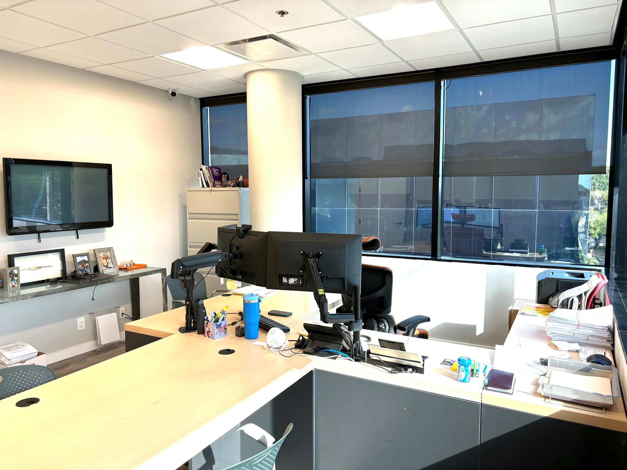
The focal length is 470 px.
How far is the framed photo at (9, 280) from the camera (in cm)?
386.9
